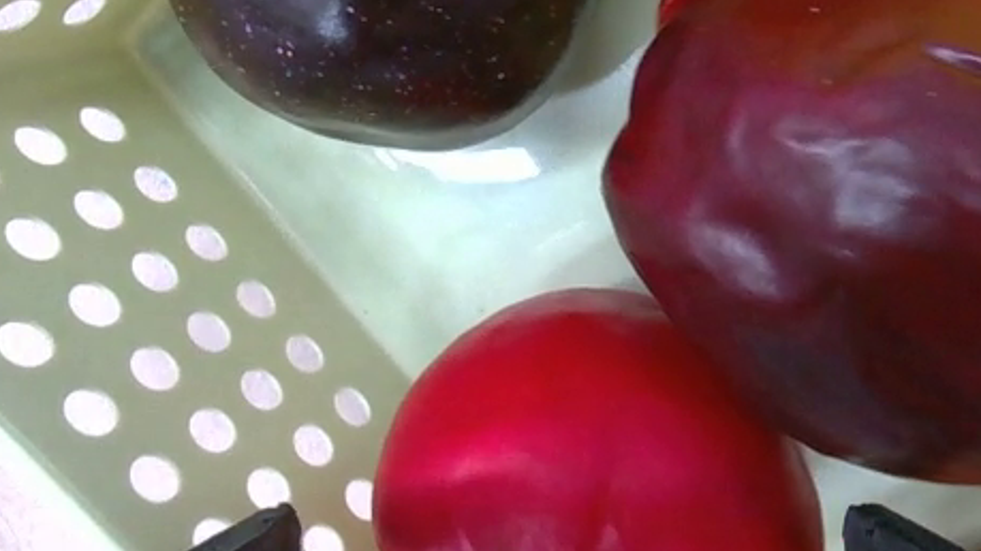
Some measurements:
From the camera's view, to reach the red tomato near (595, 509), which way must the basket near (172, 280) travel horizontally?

right

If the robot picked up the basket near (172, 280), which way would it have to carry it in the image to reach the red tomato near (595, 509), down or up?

down

